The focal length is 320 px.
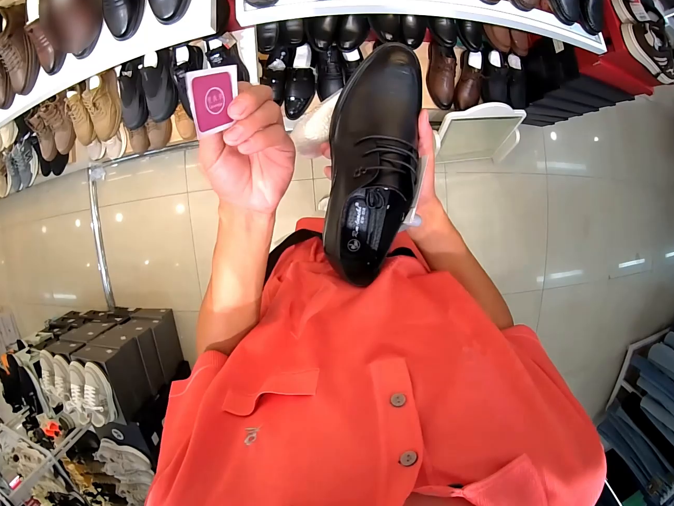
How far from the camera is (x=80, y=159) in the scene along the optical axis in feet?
3.744

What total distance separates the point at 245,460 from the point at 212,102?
260 mm

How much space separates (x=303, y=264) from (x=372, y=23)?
0.891m

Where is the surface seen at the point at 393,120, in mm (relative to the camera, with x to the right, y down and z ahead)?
(65, -144, 328)

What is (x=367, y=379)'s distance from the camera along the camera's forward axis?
0.240 metres

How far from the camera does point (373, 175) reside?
0.299 metres

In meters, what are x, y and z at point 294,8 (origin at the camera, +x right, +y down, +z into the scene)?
(-0.061, -0.454, 0.464)

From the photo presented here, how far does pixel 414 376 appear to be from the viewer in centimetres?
24.0

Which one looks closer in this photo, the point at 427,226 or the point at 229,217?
the point at 229,217

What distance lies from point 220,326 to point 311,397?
6.20 inches

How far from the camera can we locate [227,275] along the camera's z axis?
0.318 m

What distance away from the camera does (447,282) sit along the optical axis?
0.350 metres

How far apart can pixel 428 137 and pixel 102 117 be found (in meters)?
1.044

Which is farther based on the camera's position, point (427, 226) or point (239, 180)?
point (427, 226)

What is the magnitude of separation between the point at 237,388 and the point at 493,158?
151.1 cm

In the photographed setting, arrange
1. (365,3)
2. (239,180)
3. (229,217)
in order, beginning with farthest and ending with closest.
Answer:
1. (365,3)
2. (229,217)
3. (239,180)

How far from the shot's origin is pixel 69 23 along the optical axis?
38.1cm

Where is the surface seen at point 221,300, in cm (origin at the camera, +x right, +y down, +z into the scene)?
(-12.4, 5.3, 32.9)

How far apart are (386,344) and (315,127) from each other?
0.253 m

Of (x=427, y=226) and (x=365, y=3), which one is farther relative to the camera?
(x=365, y=3)

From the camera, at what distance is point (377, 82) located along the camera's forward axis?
0.325 m

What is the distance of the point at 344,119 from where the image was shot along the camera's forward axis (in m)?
0.343

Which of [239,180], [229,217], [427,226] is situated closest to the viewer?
[239,180]
